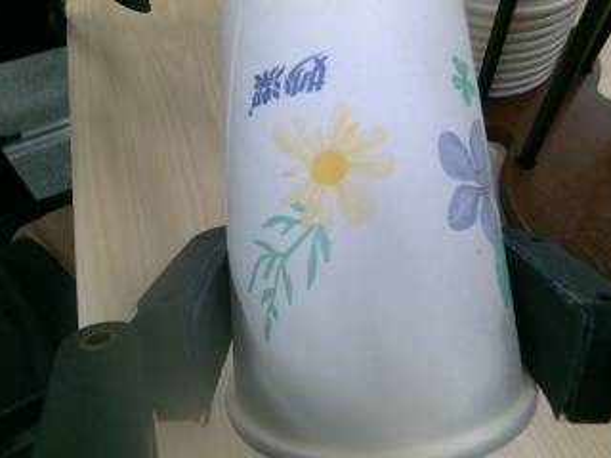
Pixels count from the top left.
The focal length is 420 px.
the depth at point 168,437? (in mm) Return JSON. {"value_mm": 146}
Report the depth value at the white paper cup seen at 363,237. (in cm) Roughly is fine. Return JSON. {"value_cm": 6}
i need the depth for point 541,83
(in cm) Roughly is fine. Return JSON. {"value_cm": 20}
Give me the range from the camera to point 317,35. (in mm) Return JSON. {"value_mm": 62}
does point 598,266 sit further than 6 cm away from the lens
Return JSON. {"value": true}
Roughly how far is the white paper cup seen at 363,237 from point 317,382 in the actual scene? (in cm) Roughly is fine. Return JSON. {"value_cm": 2}
